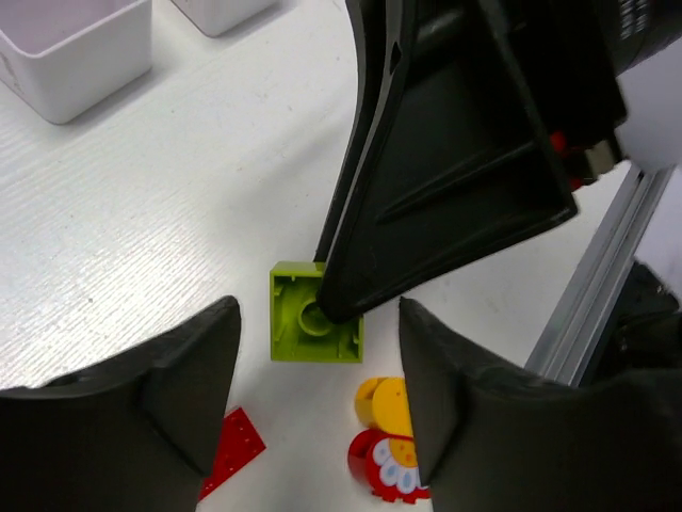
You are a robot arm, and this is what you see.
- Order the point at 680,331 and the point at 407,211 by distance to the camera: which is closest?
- The point at 407,211.
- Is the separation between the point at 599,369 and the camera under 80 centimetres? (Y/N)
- Y.
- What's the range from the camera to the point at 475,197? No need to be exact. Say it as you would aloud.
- Thirteen centimetres.
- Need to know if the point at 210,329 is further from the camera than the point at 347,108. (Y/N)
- N.
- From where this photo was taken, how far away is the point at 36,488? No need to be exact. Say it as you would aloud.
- Six centimetres.
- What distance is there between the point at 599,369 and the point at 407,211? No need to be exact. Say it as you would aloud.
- Thirty-nine centimetres.
